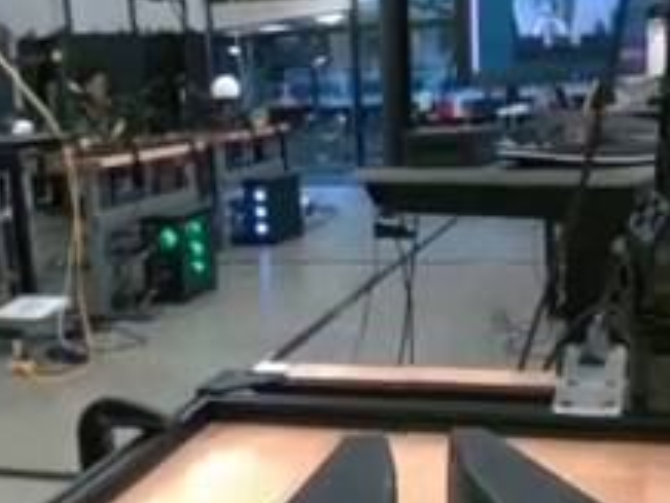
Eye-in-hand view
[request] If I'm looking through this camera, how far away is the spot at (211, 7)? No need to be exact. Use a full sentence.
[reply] Relative to the camera, the spot at (211, 7) sits at a depth of 228 in.
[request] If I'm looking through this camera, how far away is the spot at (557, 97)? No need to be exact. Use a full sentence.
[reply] Relative to the camera, the spot at (557, 97) sits at a depth of 56 in.
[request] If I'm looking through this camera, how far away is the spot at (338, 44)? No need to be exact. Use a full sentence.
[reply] Relative to the camera, the spot at (338, 44) sits at a depth of 222 in.
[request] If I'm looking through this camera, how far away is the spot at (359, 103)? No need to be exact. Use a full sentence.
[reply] Relative to the camera, the spot at (359, 103) sits at a depth of 209 in.
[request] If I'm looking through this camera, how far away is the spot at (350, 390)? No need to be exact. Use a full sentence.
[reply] Relative to the camera, the spot at (350, 390) sits at a depth of 33 in.
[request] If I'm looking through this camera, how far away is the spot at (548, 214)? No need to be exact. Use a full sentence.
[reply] Relative to the camera, the spot at (548, 214) sits at a depth of 51 in.
